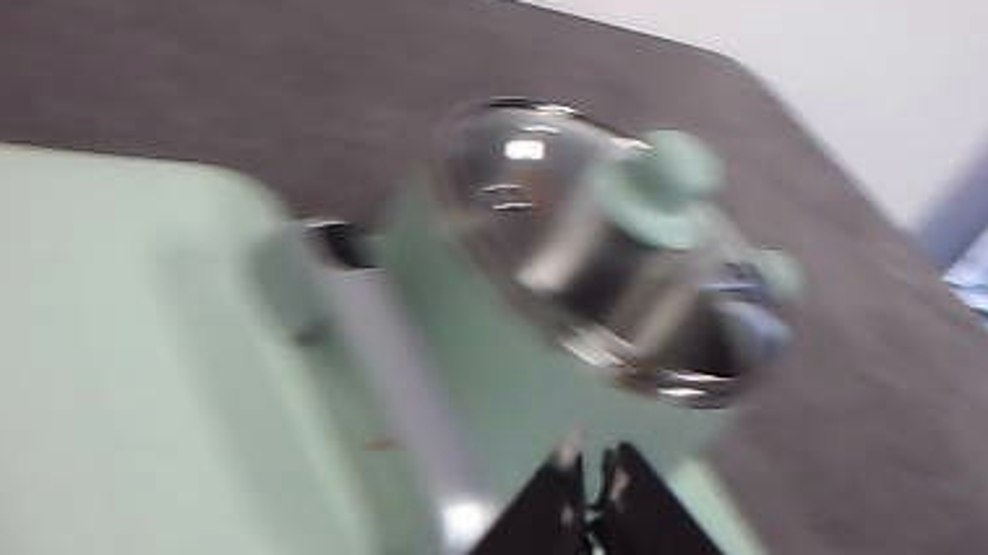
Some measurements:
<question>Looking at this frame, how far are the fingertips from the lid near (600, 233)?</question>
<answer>310 mm</answer>
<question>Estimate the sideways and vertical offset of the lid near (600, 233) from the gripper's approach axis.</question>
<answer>2 mm to the right, then 91 mm down</answer>
